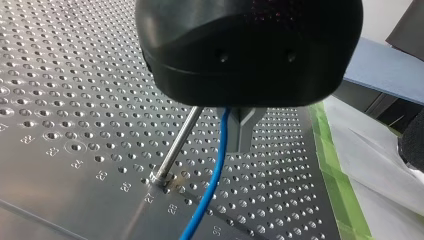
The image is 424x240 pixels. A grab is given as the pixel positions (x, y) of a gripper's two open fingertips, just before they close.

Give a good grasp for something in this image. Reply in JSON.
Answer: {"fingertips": [[171, 143], [189, 138]]}

